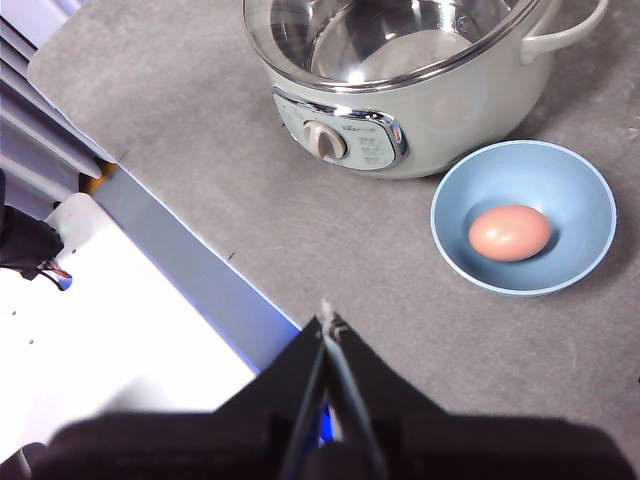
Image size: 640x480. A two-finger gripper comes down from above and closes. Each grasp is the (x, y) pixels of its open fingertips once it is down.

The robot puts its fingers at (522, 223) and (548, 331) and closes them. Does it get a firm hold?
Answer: Yes

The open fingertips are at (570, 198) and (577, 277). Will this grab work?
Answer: No

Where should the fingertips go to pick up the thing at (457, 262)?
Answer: [[527, 230], [623, 241]]

